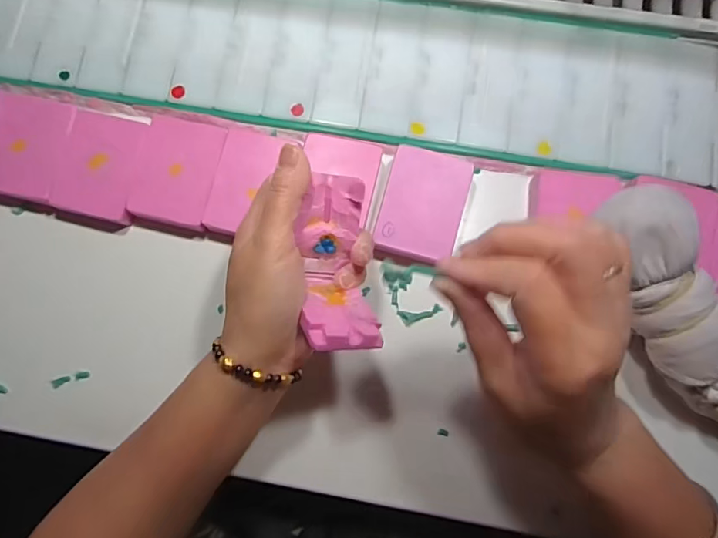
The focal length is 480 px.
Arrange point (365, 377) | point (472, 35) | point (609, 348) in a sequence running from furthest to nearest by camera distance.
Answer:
point (472, 35) → point (365, 377) → point (609, 348)

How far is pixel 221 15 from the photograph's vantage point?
38.5 cm

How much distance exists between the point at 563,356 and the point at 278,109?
0.277 meters

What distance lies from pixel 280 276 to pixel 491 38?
0.875 feet

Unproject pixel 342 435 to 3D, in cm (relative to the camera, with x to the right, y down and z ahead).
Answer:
(-1.2, 11.9, 34.5)

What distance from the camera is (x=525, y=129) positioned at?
0.376 meters

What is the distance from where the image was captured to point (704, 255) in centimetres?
35.9

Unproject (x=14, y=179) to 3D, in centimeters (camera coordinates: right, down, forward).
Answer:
(-25.8, -6.7, 34.9)

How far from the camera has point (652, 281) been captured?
0.975ft

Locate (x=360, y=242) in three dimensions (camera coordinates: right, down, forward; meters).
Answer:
(0.000, -0.016, 0.294)

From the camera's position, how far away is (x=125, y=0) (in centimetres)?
38.7

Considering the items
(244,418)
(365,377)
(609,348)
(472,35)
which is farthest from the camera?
(472,35)

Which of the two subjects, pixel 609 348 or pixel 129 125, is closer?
pixel 609 348

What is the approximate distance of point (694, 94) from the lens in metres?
0.384

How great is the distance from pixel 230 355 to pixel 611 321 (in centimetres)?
18.8

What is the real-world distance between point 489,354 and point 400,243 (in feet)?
0.442

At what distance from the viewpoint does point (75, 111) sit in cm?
36.1

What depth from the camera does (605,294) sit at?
8.29 inches

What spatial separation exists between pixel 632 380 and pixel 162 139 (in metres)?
0.384

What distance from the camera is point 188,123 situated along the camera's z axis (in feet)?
1.190

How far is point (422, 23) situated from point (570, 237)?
26.3 cm

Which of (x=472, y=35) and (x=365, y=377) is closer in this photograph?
(x=365, y=377)

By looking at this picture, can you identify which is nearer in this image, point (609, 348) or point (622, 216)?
point (609, 348)
